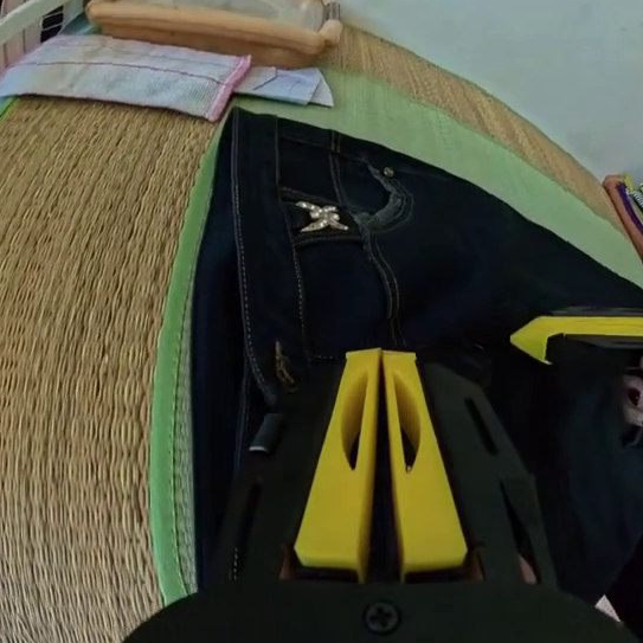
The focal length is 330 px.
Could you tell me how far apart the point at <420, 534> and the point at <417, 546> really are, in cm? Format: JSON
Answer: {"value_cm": 0.3}
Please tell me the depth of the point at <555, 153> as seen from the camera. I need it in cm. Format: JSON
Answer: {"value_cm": 82.7}
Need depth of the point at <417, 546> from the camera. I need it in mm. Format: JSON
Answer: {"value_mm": 56}
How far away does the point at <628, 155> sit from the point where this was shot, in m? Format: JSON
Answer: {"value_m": 0.862}
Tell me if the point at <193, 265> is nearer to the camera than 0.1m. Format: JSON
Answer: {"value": false}
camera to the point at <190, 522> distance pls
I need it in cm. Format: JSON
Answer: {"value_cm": 18.1}
